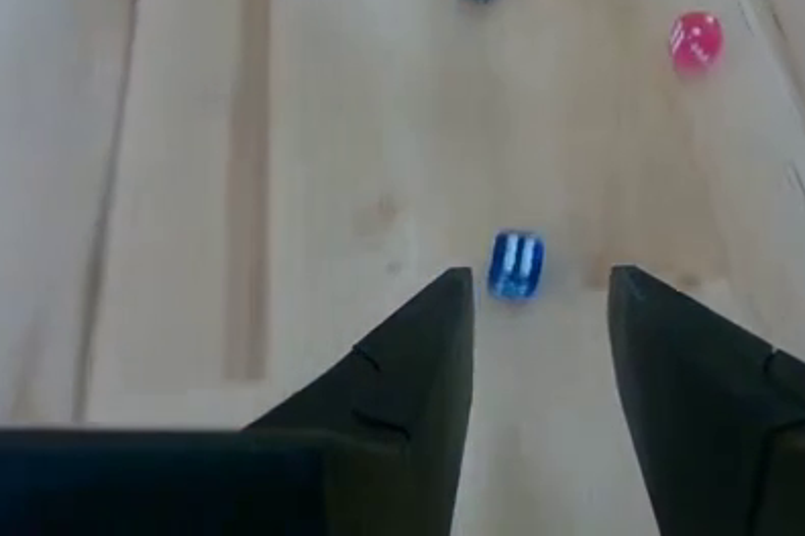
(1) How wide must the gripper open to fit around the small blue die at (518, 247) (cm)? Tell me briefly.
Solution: The small blue die at (518, 247) is approximately 1.3 cm in width.
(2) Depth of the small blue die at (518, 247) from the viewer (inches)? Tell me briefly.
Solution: The distance between the lens and the small blue die at (518, 247) is 7.0 in.
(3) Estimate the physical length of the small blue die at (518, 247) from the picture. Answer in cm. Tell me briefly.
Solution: The estimated length of the small blue die at (518, 247) is 1.8 cm.
